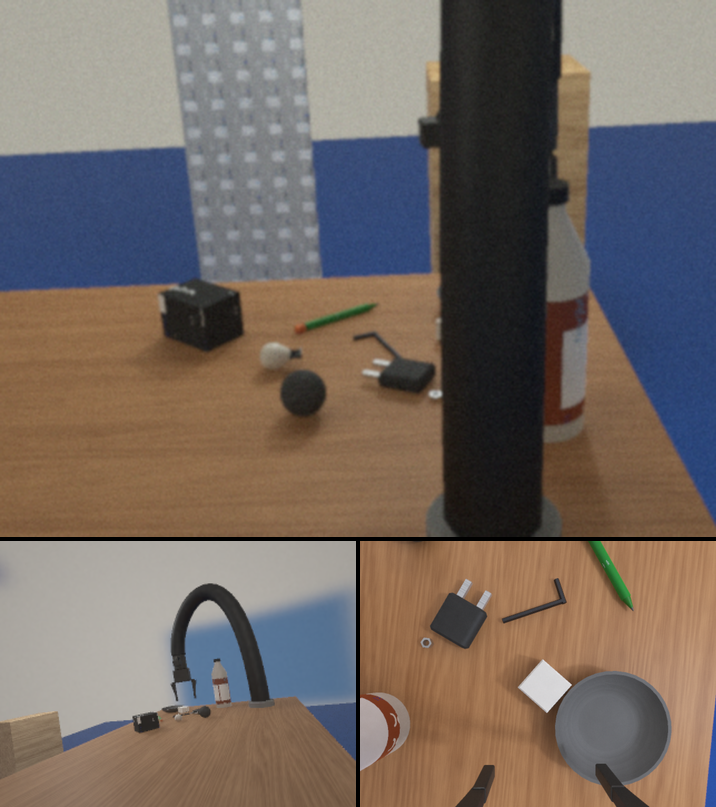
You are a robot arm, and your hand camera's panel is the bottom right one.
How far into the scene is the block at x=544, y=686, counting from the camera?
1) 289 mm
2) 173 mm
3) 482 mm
2) 173 mm
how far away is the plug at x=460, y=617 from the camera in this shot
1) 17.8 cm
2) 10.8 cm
1) 17.8 cm
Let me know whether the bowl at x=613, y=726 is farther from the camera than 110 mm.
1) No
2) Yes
2) Yes
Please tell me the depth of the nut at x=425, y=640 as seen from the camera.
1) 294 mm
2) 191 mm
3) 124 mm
2) 191 mm
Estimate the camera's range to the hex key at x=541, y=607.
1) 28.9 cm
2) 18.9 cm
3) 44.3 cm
2) 18.9 cm
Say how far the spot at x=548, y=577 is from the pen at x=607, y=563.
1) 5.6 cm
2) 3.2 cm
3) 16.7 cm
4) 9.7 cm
1) 5.6 cm
